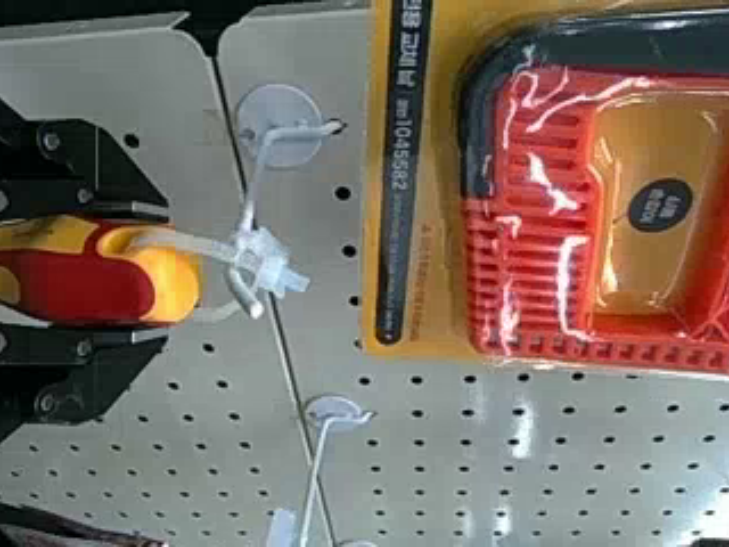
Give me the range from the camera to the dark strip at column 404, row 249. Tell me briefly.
Measured from the camera, the dark strip at column 404, row 249 is 13.1 centimeters away.
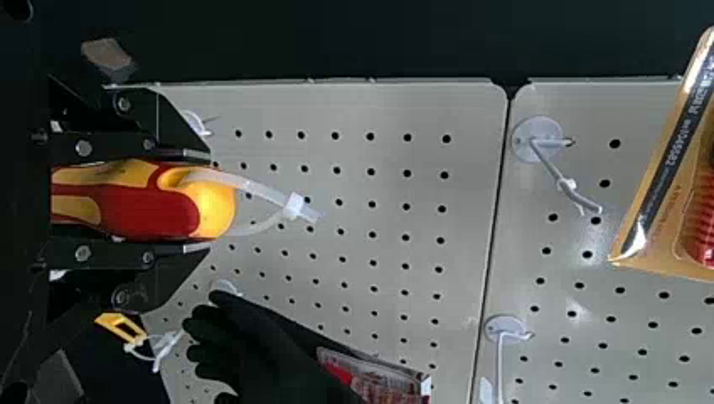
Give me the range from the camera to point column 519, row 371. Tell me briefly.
Measured from the camera, point column 519, row 371 is 34.1 centimeters away.
